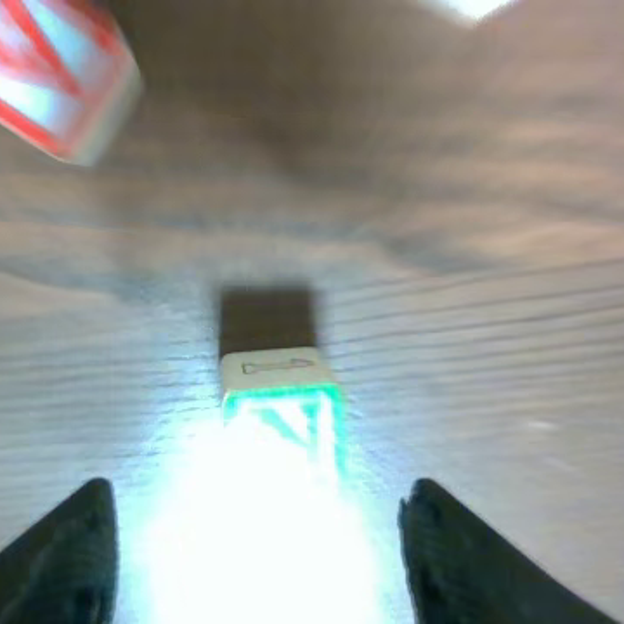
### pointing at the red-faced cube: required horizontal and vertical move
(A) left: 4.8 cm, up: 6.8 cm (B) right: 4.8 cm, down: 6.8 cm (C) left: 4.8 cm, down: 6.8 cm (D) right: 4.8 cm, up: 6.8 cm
A

